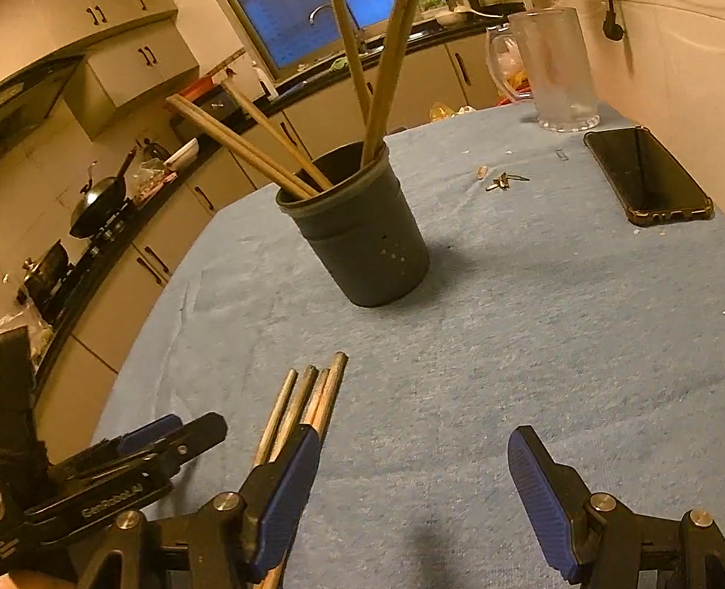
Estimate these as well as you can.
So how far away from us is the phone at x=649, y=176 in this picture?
roughly 22.1 centimetres

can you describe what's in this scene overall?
a table with a blue cloth sits in a kitchen, holding a dark cup with wooden sticks in it, more sticks lying on the cloth, a clear glass mug and a phone. gripper jaws with blue pads reach in from the bottom. behind the table there are light cabinets, a dark counter and some pans.

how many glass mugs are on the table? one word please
one

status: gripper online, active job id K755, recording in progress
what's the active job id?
it's K755

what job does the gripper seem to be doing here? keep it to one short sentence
it looks like it's moving chopstick-like wooden sticks between the table and the dark cup.

